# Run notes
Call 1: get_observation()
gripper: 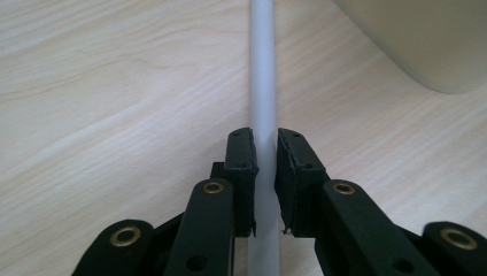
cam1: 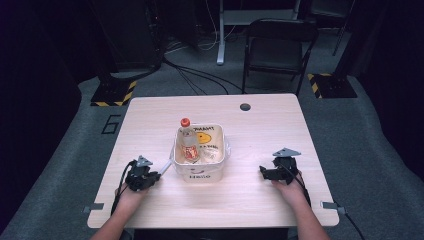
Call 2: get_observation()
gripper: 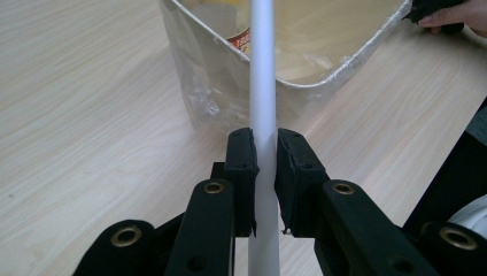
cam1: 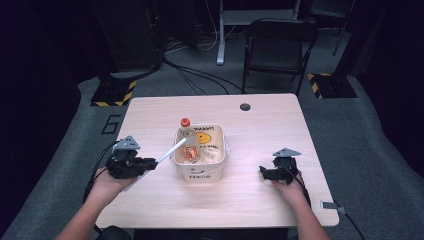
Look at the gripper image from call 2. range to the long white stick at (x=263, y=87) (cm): 11.1
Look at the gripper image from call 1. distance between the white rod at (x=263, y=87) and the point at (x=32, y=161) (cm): 11.0
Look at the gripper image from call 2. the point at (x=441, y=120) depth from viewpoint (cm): 32.5
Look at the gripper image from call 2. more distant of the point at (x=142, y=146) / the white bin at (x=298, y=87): point at (x=142, y=146)
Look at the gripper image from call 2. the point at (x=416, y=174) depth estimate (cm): 29.0
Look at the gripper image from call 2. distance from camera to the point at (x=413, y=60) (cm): 36.4
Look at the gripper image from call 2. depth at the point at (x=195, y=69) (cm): 19.2
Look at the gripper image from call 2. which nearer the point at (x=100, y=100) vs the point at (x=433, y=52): point at (x=100, y=100)
